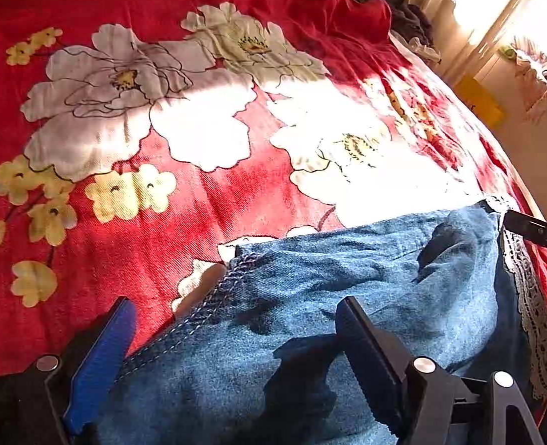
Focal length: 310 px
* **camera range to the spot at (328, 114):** 239 millimetres.
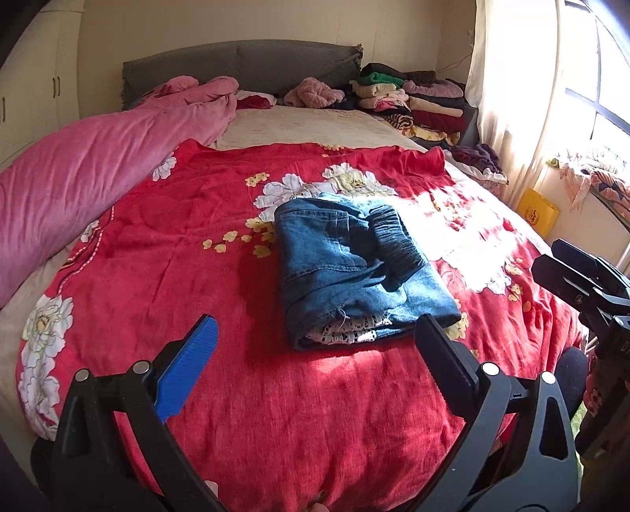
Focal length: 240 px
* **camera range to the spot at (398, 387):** 182 millimetres.
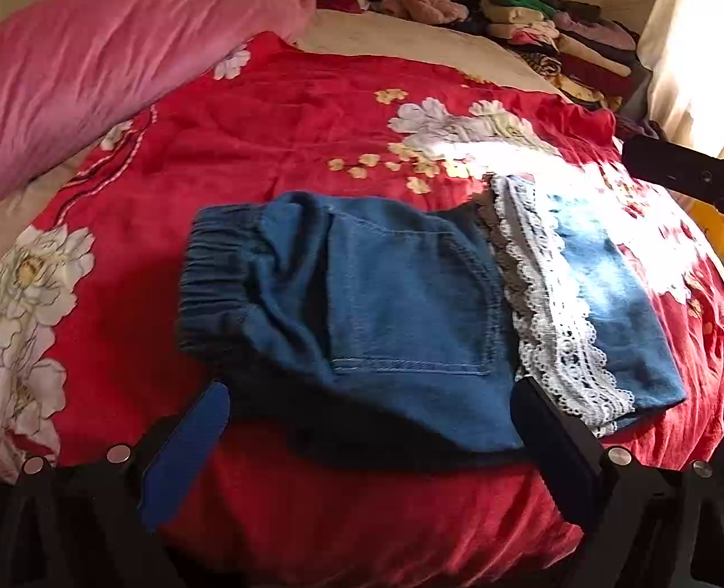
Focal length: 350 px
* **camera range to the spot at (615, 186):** 419 millimetres.
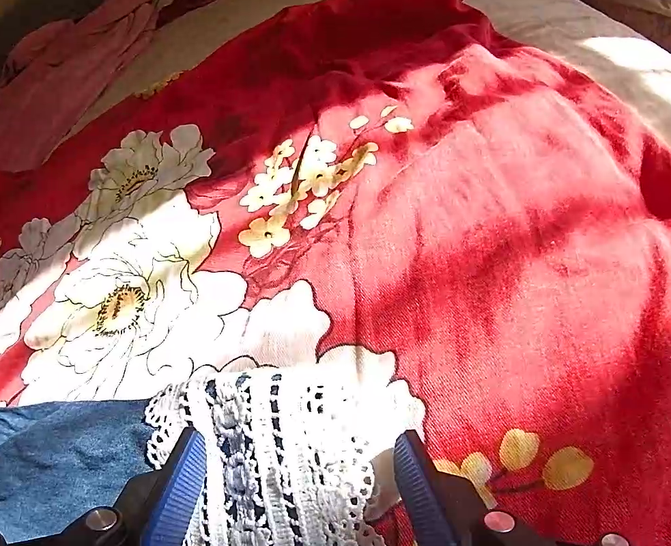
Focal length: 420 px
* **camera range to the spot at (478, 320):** 137 millimetres.
